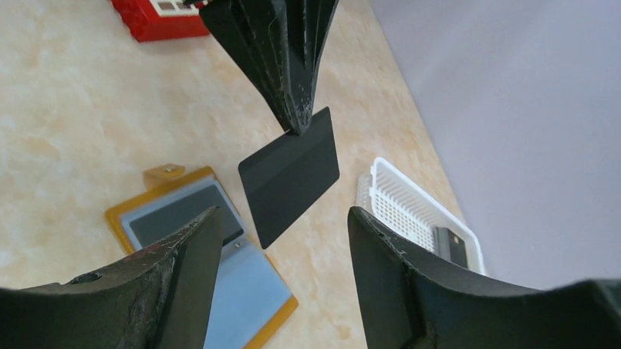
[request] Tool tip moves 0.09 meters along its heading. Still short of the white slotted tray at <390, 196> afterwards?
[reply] yes
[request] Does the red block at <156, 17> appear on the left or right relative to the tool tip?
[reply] left
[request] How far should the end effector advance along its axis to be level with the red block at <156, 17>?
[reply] around 24 centimeters
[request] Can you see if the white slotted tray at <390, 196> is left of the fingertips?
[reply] no
